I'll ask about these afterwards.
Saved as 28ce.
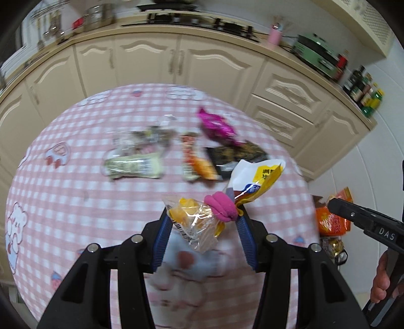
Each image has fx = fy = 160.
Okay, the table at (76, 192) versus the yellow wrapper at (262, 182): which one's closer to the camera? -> The yellow wrapper
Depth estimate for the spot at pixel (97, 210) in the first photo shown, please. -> 15.2cm
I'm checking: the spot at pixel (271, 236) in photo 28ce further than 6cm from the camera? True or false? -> True
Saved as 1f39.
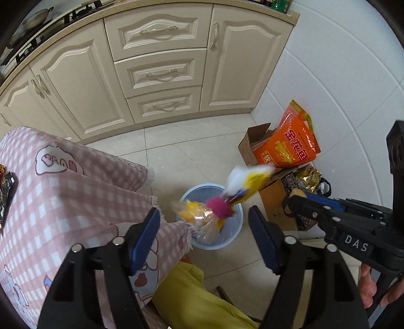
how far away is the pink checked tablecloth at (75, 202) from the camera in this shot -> 11.8cm
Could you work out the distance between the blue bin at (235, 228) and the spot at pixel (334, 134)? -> 57.4cm
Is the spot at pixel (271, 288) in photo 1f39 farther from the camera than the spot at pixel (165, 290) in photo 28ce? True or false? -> True
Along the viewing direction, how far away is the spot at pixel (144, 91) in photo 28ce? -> 27.7cm
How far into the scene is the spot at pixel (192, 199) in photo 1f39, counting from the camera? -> 63.8cm
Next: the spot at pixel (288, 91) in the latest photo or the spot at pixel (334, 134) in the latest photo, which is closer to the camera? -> The spot at pixel (334, 134) in the latest photo
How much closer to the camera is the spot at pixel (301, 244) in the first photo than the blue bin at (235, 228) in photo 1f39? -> 39.3cm
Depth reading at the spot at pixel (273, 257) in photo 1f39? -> 6.7cm
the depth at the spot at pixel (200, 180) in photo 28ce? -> 19.8cm
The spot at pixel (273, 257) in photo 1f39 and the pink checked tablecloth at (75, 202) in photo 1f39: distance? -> 17.8cm
